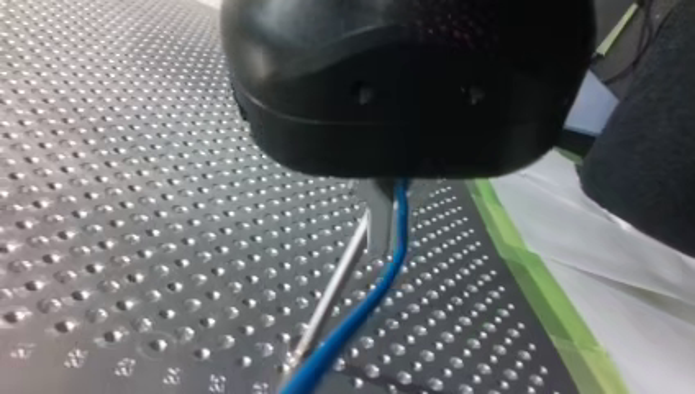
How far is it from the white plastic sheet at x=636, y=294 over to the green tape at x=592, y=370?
Roughly 19.7 centimetres
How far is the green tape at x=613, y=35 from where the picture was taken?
Roughly 120.9 centimetres
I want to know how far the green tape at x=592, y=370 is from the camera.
Roughly 35.7 centimetres
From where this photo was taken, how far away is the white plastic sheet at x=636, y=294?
Roughly 51.1 centimetres
